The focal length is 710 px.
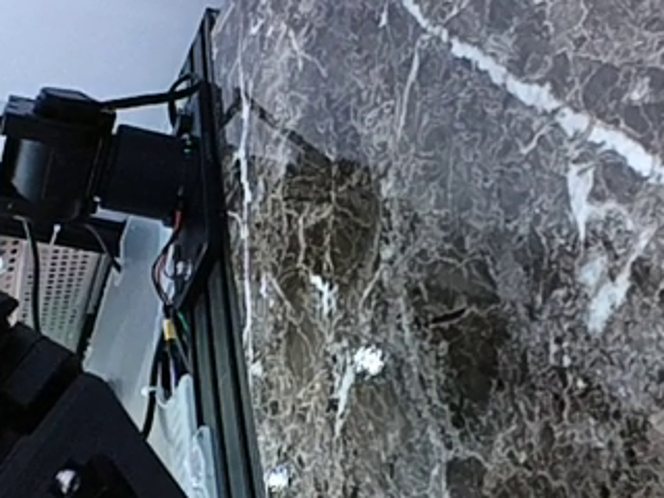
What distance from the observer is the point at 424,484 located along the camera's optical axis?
20.1 centimetres

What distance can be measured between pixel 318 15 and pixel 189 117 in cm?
20.4

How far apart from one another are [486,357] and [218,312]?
24.7 centimetres

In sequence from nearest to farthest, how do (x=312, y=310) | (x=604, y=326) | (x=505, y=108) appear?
(x=604, y=326), (x=505, y=108), (x=312, y=310)

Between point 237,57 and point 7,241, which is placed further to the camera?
point 7,241

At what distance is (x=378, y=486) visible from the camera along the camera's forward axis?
0.729 feet

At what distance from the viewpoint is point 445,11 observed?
9.64 inches

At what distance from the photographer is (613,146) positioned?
0.160m

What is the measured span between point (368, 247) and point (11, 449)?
0.505ft

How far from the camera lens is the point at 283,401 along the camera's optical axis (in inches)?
12.00

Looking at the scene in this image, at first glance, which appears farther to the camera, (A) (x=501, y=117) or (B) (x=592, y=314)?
(A) (x=501, y=117)

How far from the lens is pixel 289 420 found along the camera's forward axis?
29.5cm

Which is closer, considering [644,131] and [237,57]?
[644,131]

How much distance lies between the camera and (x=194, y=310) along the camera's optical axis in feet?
1.506

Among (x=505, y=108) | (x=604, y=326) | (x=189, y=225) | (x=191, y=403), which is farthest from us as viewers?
(x=189, y=225)

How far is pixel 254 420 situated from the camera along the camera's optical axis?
1.087 feet

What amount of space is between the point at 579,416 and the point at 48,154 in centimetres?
38.0

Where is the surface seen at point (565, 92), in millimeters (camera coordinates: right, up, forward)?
(61, 42, 179)

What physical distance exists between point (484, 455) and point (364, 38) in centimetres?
19.5

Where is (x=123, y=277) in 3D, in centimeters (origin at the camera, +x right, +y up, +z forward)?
(-21.7, -2.7, 71.9)

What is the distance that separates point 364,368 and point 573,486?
0.355 feet

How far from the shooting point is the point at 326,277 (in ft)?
0.945

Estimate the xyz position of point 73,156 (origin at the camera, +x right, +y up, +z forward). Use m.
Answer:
(-0.168, 0.062, 0.442)
